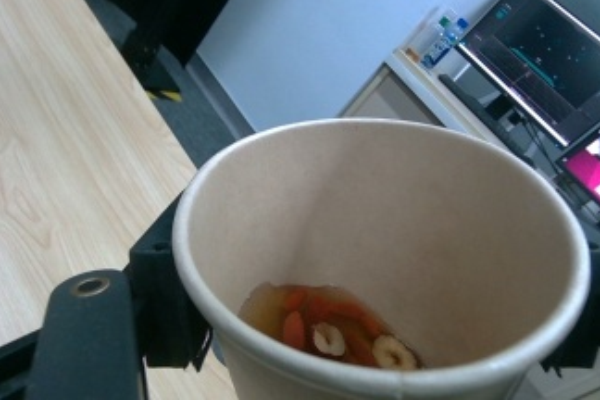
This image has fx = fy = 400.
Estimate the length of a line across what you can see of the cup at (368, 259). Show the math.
True size ≈ 6.6 cm
Opposite edges: (176, 259), (587, 259)
Size in the image = 587 - 176 = 411 px
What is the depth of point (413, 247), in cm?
11.3
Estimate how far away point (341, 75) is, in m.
1.489
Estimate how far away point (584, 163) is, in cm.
140.3
